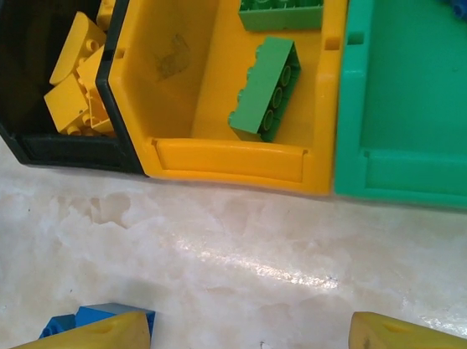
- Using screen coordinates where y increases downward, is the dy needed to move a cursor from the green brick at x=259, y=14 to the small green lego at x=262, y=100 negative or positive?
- Positive
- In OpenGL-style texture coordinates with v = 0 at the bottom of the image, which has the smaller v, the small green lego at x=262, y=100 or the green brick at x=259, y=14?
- The small green lego
